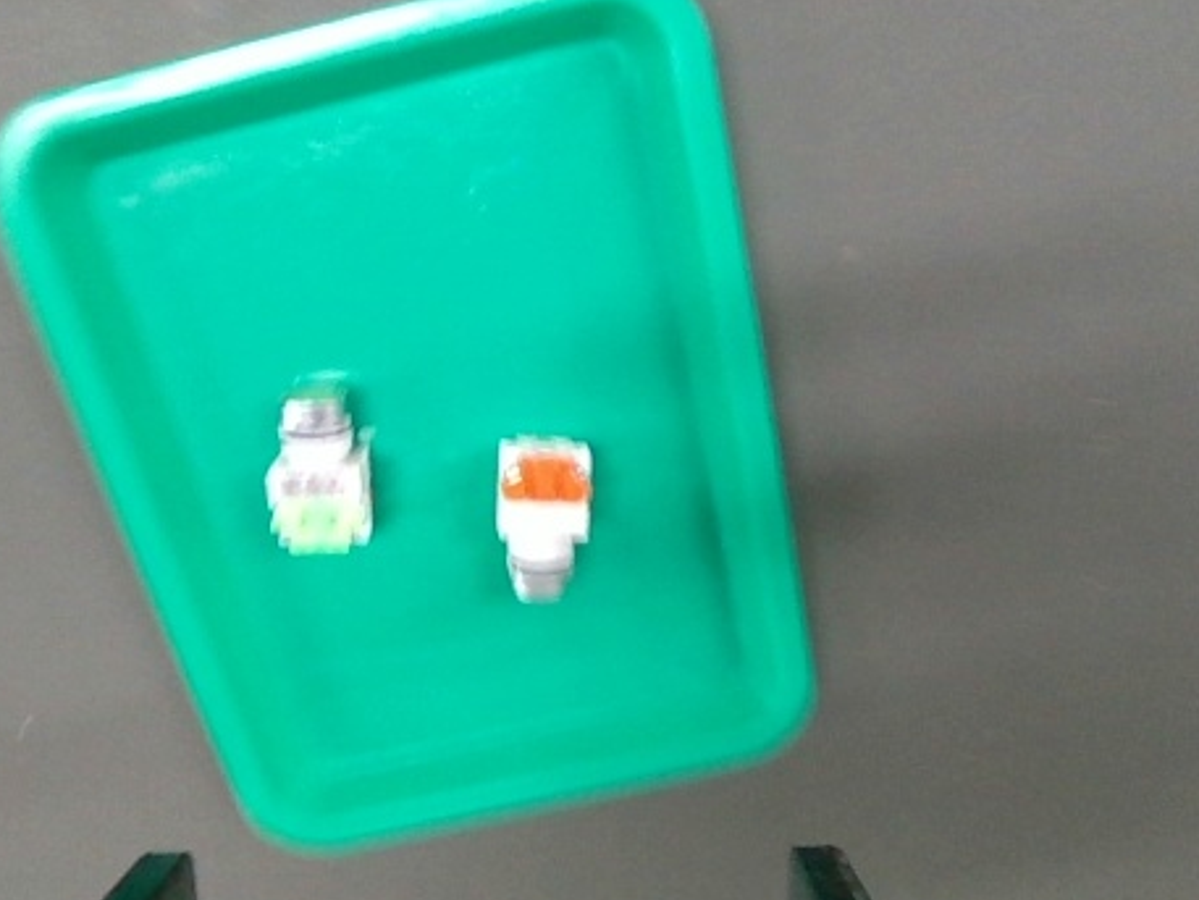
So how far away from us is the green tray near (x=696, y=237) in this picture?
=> The depth is 15.0 in.
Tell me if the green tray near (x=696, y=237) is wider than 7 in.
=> yes
